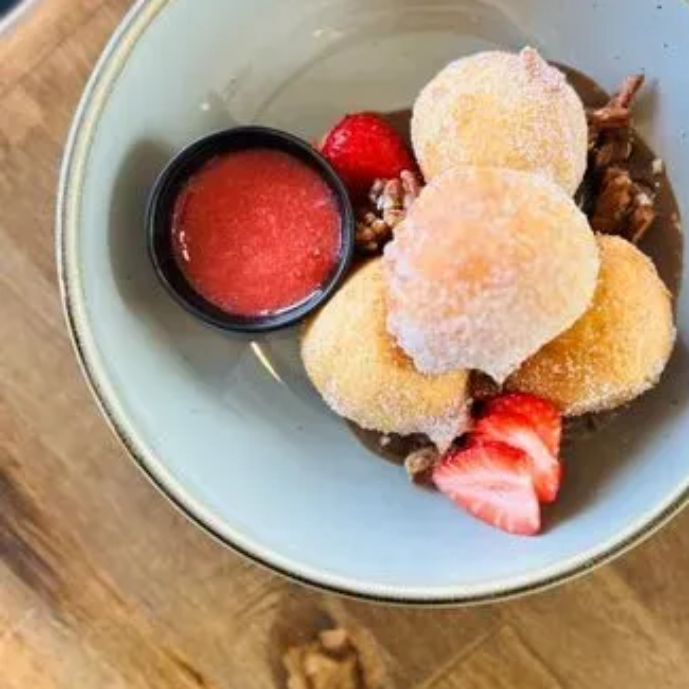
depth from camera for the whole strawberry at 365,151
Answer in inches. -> I'd estimate 28.8in.
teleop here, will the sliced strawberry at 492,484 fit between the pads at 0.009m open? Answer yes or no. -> no
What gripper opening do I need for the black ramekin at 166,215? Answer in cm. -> roughly 6.2cm
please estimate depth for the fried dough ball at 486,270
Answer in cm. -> It's about 67.9cm away.
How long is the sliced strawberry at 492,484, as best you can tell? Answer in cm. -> Around 3.3cm long.
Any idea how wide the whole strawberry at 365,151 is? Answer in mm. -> My estimate is 29mm.
